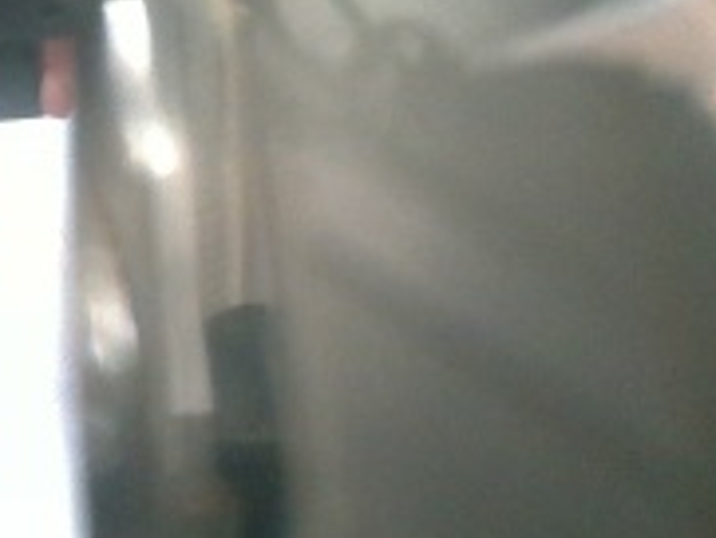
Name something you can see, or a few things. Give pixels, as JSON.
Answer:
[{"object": "case", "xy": [571, 405]}]

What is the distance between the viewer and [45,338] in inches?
12.72

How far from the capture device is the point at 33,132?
415mm

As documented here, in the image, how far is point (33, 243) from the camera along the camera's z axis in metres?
0.362

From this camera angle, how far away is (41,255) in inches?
13.96

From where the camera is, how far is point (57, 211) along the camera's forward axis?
368 millimetres
